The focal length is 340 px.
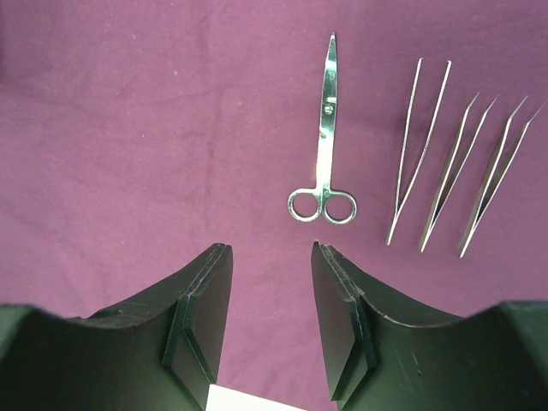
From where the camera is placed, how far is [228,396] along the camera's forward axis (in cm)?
39.7

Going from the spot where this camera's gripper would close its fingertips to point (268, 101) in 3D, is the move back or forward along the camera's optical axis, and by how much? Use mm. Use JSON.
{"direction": "forward", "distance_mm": 87}

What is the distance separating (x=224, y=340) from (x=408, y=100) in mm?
285

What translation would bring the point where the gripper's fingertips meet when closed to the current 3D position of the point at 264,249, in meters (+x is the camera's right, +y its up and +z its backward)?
(-0.004, -0.020, -0.142)

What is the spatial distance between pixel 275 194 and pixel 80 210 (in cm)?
18.9

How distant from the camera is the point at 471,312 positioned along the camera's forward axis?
0.28 meters

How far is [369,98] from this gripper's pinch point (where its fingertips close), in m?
0.13

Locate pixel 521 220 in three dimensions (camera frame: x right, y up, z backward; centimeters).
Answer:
(17.6, -1.1, -23.6)

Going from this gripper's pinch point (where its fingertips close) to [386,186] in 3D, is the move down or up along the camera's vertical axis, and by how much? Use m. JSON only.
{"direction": "up", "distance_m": 0.032}

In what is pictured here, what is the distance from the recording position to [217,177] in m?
0.27

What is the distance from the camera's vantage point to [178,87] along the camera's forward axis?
0.25 m

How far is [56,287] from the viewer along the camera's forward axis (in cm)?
37.0

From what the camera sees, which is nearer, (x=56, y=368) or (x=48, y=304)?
(x=56, y=368)

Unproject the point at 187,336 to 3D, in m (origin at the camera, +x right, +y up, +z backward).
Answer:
(-0.020, -0.031, -0.080)

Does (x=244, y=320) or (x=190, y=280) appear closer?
(x=190, y=280)

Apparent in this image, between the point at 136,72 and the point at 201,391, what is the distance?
0.751 ft

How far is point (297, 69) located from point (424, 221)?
14.3cm

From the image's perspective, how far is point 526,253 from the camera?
0.805 ft

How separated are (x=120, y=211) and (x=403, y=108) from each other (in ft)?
0.82

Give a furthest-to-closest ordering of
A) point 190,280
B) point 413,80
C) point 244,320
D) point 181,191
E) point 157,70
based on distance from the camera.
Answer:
point 244,320, point 181,191, point 157,70, point 413,80, point 190,280

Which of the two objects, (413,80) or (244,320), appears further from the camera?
(244,320)

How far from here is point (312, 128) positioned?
0.784 feet

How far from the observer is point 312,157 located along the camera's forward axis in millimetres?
248

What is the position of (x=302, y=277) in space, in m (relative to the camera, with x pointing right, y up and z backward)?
(0.027, -0.064, -0.296)

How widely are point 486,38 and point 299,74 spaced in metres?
0.11

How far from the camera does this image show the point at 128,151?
0.908ft

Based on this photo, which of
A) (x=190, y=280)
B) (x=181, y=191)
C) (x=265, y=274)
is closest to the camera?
(x=190, y=280)
